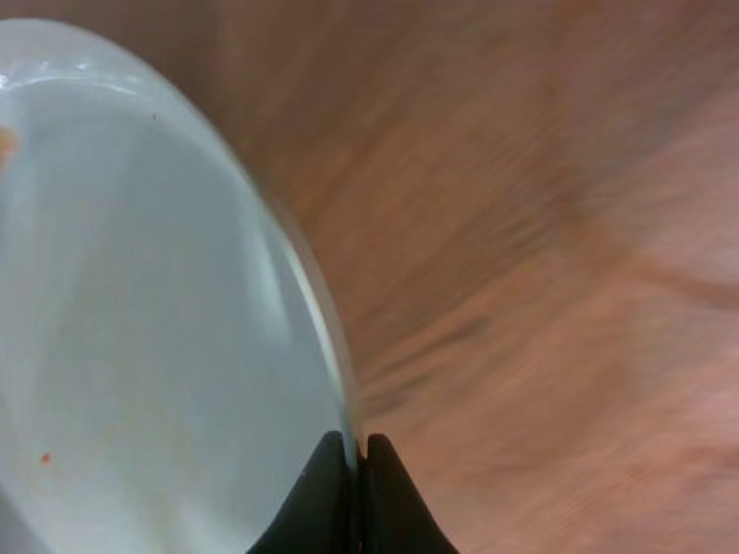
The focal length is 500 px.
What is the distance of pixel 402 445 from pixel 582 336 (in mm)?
93

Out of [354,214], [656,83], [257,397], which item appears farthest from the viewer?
[354,214]

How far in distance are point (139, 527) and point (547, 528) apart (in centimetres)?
16.5

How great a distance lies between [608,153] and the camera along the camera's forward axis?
18.4cm

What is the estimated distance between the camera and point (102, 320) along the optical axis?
13.0 cm

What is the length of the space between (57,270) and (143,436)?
51 mm

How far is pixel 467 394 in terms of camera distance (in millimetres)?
217

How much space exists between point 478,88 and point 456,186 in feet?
0.128

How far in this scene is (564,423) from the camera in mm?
206

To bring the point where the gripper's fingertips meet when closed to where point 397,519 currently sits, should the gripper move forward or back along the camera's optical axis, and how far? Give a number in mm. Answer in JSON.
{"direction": "back", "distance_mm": 33}

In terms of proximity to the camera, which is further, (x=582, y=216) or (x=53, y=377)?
(x=582, y=216)

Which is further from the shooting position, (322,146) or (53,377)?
(322,146)

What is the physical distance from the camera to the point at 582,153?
0.617 ft

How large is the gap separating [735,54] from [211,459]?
0.674 feet

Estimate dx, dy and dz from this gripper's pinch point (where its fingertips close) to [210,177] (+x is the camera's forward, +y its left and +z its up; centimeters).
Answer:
(2.7, 3.6, 5.9)

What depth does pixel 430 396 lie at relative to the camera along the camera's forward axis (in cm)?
22.3

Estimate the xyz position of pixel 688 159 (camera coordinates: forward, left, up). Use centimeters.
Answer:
(17.7, -11.2, 4.1)

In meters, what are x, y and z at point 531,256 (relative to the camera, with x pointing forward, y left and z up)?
(0.197, -0.063, 0.008)

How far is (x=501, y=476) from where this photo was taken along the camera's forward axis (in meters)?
0.218

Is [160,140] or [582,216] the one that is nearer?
[160,140]

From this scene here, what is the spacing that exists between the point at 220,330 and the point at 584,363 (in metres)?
0.145

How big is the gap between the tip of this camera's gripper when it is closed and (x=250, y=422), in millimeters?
38

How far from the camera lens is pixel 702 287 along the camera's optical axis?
182 millimetres

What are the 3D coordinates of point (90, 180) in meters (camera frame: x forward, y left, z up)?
(0.126, 0.072, 0.025)

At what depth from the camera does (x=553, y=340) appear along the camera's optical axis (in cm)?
20.2

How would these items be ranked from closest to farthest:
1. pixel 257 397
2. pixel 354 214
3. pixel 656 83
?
pixel 257 397 → pixel 656 83 → pixel 354 214

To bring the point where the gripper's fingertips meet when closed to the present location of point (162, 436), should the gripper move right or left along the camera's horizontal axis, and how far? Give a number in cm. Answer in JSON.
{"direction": "left", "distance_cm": 5.1}
